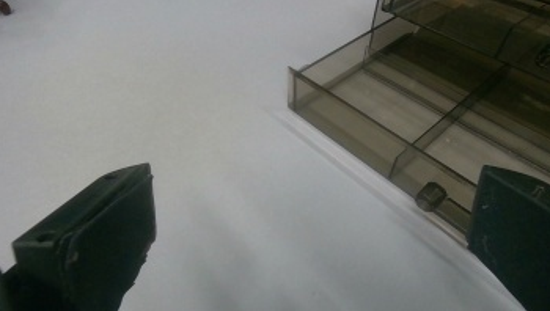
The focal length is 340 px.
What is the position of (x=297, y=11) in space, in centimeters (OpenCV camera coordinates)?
(2.0, -12.8, 30.6)

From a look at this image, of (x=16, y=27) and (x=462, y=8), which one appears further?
(x=16, y=27)

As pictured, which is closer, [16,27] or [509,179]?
[509,179]

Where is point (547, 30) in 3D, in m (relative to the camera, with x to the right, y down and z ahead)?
(0.131, -0.060, 0.163)

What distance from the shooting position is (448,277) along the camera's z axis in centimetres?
14.2

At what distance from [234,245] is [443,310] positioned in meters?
0.090

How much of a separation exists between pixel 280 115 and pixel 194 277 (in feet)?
0.360

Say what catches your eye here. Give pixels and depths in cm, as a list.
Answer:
- small round knob [431,195]: 15.1 cm

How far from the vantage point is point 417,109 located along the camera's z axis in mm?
214

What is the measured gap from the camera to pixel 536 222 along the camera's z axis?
2.66 inches

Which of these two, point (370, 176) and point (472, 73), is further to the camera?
point (472, 73)

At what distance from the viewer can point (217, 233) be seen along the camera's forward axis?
0.158 meters

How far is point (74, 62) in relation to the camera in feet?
0.840

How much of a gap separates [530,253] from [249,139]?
0.149 metres

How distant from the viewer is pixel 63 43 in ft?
0.902

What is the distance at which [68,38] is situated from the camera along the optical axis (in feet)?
0.918

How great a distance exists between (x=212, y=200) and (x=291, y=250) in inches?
1.86

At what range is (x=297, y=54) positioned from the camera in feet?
0.850
